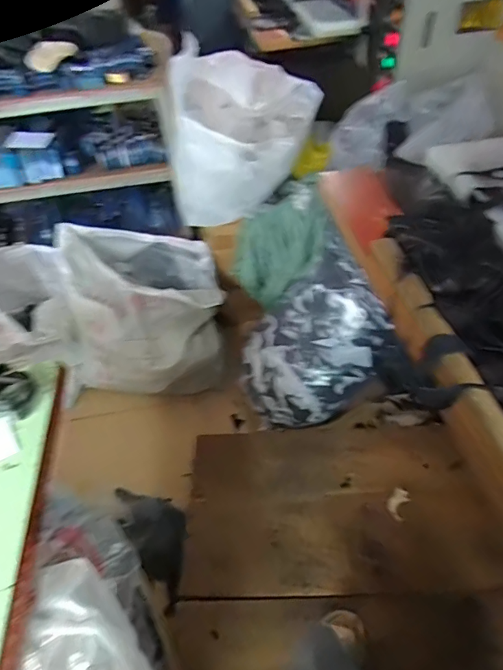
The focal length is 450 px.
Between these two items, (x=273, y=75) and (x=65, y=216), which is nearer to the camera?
(x=273, y=75)

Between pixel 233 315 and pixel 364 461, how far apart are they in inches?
32.62

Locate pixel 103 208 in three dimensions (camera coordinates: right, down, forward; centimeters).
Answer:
(-61.6, -52.7, 187.0)

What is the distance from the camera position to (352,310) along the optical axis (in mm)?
1346

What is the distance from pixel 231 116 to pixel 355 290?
657 mm

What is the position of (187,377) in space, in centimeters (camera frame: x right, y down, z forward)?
(-25.0, 16.5, 174.6)

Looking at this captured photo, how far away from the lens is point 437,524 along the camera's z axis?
1.300m

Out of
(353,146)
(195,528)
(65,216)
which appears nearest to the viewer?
(353,146)

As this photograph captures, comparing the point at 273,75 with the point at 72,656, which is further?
the point at 273,75

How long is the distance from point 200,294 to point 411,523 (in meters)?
1.025

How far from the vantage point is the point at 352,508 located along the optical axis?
4.646 ft

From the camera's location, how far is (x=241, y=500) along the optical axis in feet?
4.384

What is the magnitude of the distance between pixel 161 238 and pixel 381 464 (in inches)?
44.22

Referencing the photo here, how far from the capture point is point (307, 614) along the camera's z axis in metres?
1.164

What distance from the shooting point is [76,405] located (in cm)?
183.6

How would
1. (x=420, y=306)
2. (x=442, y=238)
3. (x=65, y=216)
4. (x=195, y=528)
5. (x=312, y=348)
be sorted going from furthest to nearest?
(x=65, y=216) > (x=312, y=348) > (x=195, y=528) > (x=442, y=238) > (x=420, y=306)

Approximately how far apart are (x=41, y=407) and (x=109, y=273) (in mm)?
869

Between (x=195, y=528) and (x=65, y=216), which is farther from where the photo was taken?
(x=65, y=216)

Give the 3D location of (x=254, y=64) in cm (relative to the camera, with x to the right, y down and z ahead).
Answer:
(0.9, -79.2, 131.6)

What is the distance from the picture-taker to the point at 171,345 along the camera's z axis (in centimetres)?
171.7

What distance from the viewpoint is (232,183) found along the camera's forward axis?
4.602 ft

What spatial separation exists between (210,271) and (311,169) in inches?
20.59

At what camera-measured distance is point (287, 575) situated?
4.141ft
